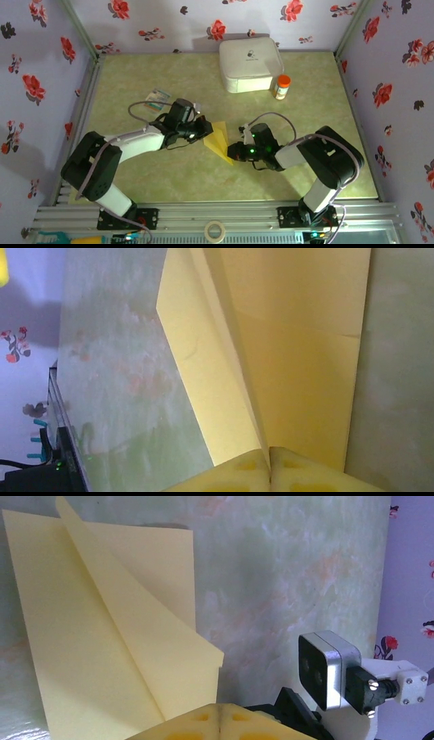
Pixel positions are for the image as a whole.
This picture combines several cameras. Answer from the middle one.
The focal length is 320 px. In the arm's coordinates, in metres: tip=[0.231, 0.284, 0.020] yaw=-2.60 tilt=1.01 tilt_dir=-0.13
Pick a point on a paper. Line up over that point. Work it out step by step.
Paper: at (287, 265)
Spot straight below the gripper: (294, 458)
Offset right in the image ≈ 0.009 m (as if seen from straight overhead; perspective puts the point's pixel left of the landing spot)
Offset up in the image ≈ 0.058 m
Image right, in the arm's axes = (cos(yaw), sin(yaw)) = (cos(-2.60), sin(-2.60)) = (-0.857, -0.516)
Image up, in the arm's axes = (-sin(yaw), cos(yaw)) = (0.516, -0.857)
Move = offset right · image right + offset up · image up = 0.009 · (-0.857, -0.516) + 0.058 · (0.516, -0.857) = (0.022, -0.054) m
Goal = tip + move = (0.231, 0.284) + (0.022, -0.054) = (0.253, 0.230) m
Distance to move = √(0.022² + (-0.054)²) = 0.058 m
Lined up before the move (within 0.02 m)? 0.058 ≥ 0.02, so no
